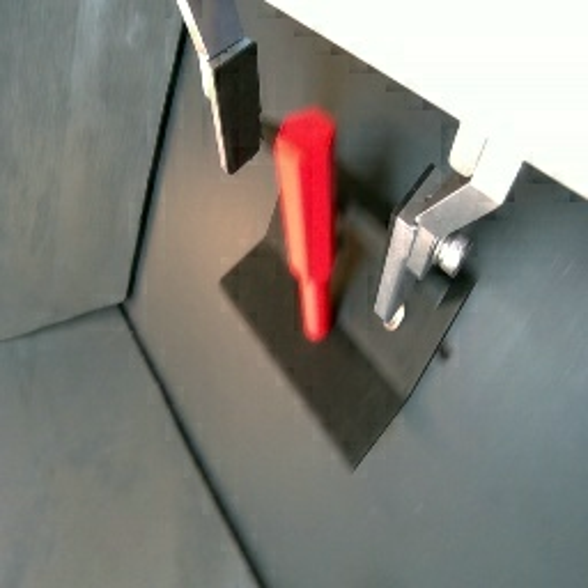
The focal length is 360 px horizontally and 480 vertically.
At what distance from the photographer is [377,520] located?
21.1 cm

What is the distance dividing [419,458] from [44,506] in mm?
330

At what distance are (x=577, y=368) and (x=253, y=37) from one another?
236 mm

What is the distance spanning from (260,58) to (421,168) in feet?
0.431

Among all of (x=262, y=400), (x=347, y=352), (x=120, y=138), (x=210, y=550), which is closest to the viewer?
(x=347, y=352)

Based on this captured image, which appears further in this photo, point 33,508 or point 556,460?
point 33,508

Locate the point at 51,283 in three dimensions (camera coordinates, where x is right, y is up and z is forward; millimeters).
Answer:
(-253, 8, 381)

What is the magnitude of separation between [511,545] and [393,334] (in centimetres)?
9.0

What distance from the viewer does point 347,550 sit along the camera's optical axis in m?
0.226

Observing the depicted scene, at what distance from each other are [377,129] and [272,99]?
8.2 cm

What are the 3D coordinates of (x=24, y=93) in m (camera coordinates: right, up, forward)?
(-0.230, 0.131, 0.309)

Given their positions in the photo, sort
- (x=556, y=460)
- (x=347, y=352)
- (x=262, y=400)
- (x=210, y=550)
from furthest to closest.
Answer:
1. (x=210, y=550)
2. (x=262, y=400)
3. (x=347, y=352)
4. (x=556, y=460)

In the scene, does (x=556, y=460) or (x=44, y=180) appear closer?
(x=556, y=460)

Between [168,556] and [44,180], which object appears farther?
[44,180]

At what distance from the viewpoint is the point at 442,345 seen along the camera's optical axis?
180 mm

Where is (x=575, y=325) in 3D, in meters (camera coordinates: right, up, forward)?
(0.118, -0.010, 0.145)

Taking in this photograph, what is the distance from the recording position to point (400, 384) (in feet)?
0.618

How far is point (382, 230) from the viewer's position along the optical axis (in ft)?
0.479

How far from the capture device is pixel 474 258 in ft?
0.552

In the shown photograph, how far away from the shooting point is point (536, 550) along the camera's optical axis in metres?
0.159

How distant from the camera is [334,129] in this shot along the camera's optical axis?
0.131 metres

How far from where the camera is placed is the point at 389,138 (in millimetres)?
191

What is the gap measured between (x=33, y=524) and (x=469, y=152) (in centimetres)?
40.1
